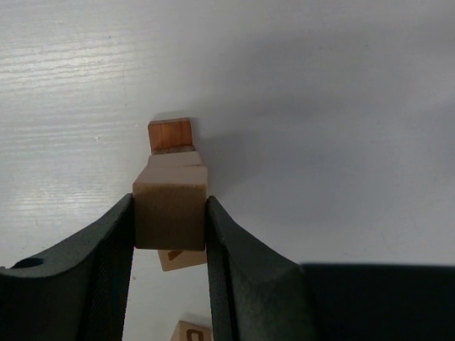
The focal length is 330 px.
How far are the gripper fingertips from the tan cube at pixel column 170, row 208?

1.3cm

